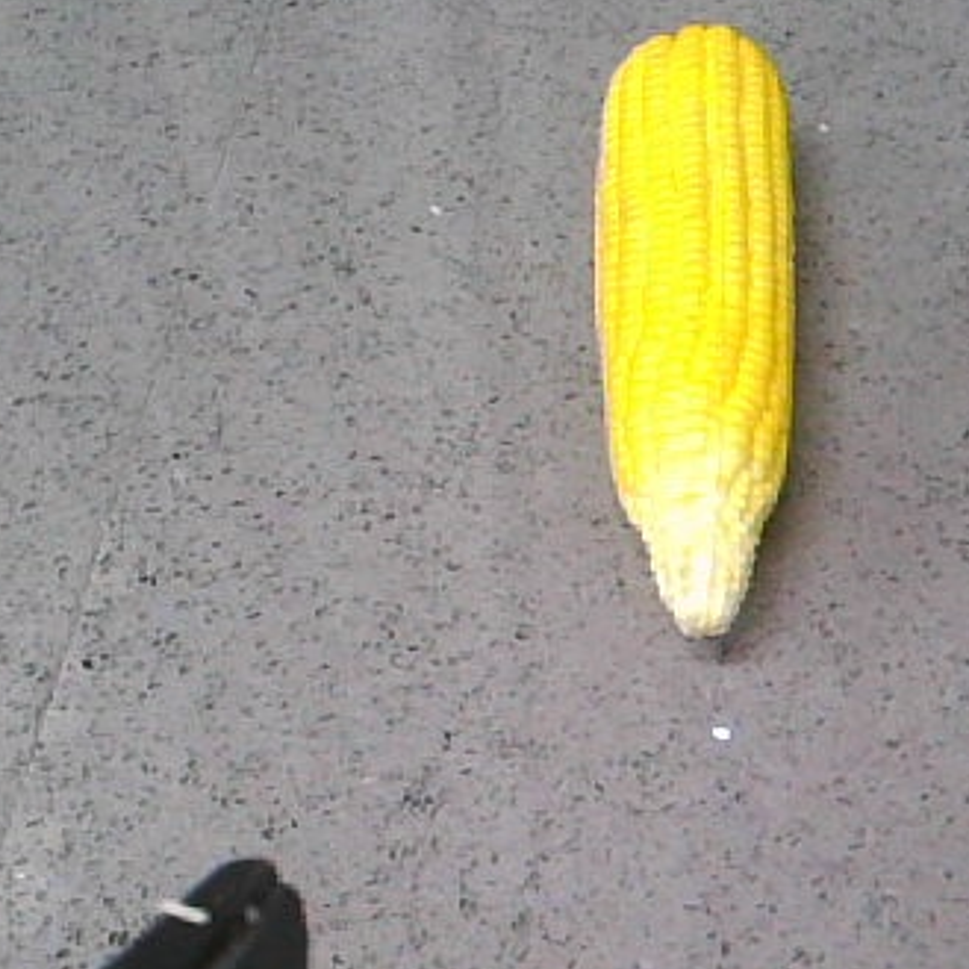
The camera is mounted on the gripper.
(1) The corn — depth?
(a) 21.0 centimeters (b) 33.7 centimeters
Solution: (b)
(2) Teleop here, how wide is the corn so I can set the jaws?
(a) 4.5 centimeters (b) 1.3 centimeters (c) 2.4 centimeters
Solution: (a)
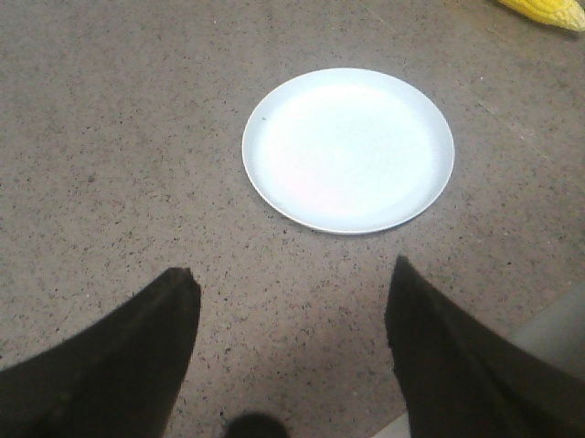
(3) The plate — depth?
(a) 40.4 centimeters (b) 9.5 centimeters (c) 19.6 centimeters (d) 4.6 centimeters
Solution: (a)
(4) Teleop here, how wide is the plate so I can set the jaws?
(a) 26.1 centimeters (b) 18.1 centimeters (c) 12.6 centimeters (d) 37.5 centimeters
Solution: (b)
